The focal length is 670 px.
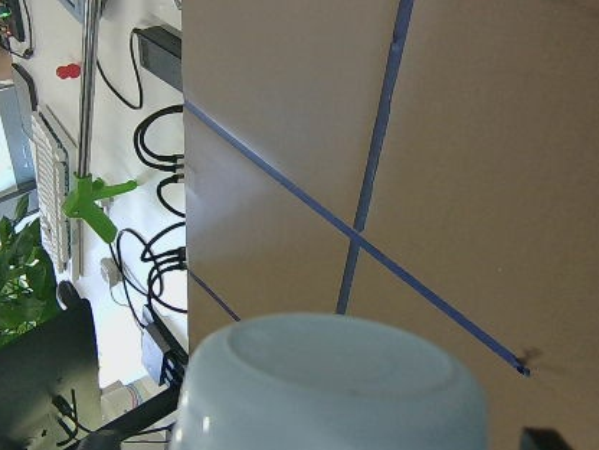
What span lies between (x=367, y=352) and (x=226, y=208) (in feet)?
1.748

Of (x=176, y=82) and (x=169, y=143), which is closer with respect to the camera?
(x=176, y=82)

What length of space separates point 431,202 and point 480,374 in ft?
0.444

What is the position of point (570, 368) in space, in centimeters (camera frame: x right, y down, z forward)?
(17.0, 9.0, 43.2)

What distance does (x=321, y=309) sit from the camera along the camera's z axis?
2.044 feet

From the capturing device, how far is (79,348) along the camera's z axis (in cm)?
103.7

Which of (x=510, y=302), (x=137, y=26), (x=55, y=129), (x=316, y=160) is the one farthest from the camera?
(x=55, y=129)

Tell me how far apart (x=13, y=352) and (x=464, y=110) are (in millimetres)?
762

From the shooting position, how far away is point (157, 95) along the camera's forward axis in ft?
2.778

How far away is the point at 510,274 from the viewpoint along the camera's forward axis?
43.7 centimetres

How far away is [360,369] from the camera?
5.85 inches

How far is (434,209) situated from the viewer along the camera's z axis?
46.3 centimetres

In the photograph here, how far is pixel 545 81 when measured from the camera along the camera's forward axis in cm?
36.2

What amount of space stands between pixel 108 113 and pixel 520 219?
733mm

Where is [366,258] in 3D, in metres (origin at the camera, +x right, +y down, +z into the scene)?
(0.053, 0.027, 0.541)

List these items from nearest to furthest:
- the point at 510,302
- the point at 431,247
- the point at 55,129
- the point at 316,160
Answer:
the point at 510,302, the point at 431,247, the point at 316,160, the point at 55,129

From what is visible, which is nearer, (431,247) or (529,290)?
(529,290)

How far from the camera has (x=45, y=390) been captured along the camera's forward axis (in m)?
1.030

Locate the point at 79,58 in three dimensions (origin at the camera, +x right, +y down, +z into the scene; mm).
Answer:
(-330, -250, 988)

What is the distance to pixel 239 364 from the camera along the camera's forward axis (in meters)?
0.146

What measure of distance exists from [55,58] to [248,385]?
1039 millimetres

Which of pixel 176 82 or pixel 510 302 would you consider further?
pixel 176 82

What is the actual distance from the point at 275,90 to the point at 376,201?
125 mm
